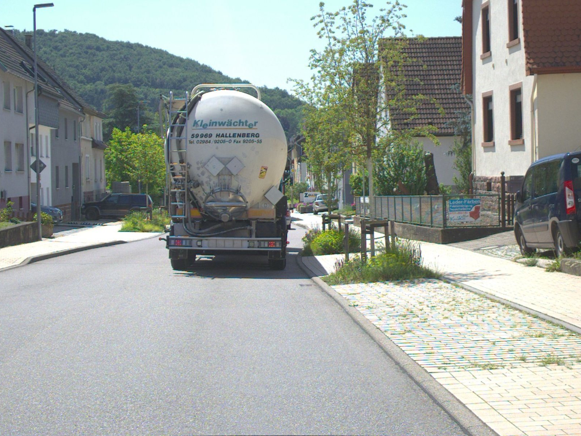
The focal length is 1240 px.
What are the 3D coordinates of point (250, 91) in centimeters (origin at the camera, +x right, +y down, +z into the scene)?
(-80, -252, 2487)

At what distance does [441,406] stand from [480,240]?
23809 millimetres

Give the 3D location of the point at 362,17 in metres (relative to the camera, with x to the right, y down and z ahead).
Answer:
(1.31, -3.60, 22.57)

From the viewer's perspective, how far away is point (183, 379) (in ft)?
33.8

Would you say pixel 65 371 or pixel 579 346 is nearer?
pixel 65 371

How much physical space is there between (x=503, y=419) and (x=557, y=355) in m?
3.22

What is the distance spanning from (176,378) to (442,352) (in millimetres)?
2840

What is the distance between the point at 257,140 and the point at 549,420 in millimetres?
16728

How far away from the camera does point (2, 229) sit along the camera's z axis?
35.0m

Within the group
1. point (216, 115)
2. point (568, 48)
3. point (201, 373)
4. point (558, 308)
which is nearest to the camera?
point (201, 373)

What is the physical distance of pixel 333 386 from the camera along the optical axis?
10.0m

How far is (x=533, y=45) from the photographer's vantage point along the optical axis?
3464cm

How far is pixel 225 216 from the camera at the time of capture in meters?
25.0

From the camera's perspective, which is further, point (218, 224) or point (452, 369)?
point (218, 224)

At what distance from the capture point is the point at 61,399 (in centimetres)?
919

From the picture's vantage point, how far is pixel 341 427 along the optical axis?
27.1 feet

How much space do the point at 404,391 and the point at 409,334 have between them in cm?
362

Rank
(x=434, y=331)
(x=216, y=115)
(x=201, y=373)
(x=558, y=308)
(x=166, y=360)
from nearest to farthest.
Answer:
(x=201, y=373) → (x=166, y=360) → (x=434, y=331) → (x=558, y=308) → (x=216, y=115)

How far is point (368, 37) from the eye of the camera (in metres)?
22.0

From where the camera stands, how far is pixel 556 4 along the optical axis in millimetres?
32999

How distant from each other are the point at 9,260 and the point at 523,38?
16.2m

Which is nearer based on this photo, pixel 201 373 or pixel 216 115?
pixel 201 373

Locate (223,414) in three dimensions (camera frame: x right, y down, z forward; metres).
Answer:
(-0.47, 1.36, 8.65)
